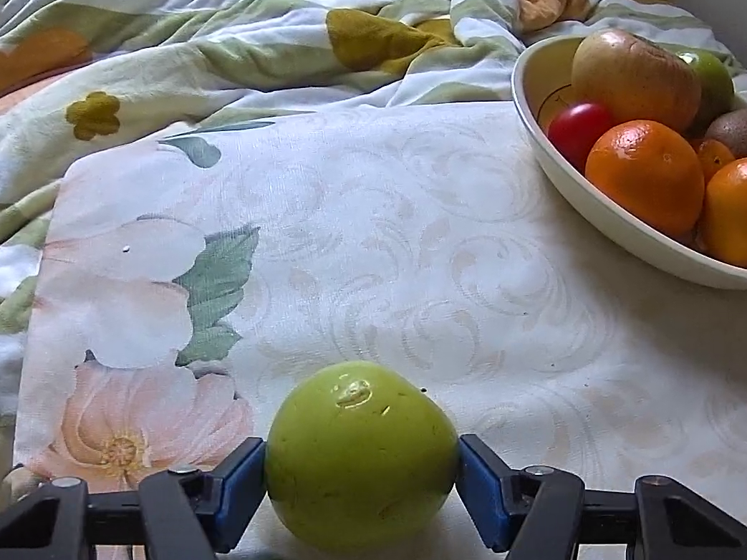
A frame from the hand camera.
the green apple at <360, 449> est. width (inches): 2
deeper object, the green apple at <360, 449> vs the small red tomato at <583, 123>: small red tomato
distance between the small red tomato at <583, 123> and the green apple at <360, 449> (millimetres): 192
